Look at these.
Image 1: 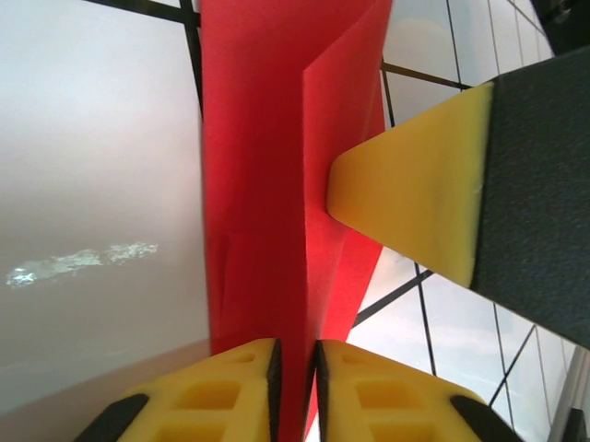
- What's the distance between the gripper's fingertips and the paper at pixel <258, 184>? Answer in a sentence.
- The distance separating the paper at pixel <258, 184> from the fingertips is 0.046m.
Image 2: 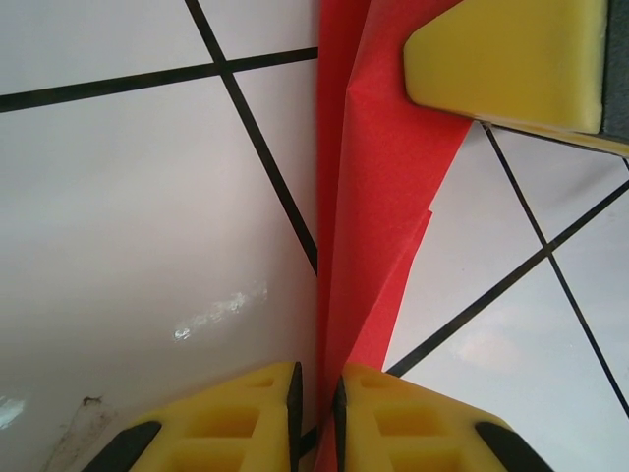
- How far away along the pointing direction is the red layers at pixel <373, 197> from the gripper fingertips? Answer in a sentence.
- Counting only the direction the gripper points, the red layers at pixel <373, 197> are ahead of the jaw tips by 0.016m.
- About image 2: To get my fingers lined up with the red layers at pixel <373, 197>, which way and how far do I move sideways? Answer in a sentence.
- The left/right displacement of the red layers at pixel <373, 197> relative to the tool tip is 0.013m to the right.
